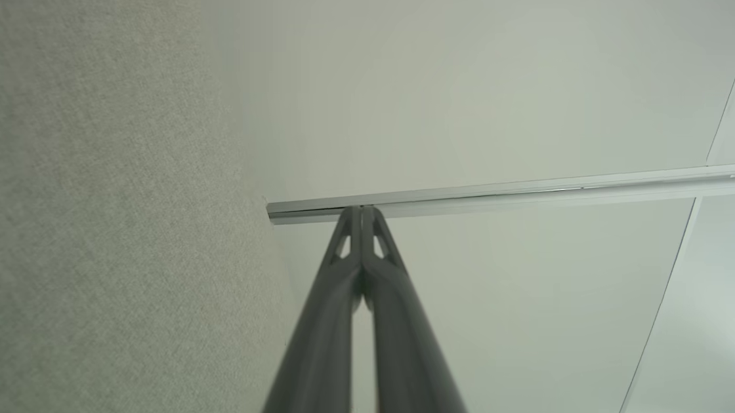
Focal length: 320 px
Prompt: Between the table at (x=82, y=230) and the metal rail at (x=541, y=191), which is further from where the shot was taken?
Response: The metal rail is more distant.

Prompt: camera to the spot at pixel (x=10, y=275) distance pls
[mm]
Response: About 130 mm.

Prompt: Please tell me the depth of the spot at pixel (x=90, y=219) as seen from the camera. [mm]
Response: I'd estimate 169 mm.

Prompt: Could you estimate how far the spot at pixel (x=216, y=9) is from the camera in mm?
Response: It's about 579 mm away.

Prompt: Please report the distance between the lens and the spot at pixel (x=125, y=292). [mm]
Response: Around 187 mm.

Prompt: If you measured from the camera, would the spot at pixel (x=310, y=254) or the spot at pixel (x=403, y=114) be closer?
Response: The spot at pixel (x=403, y=114) is nearer.

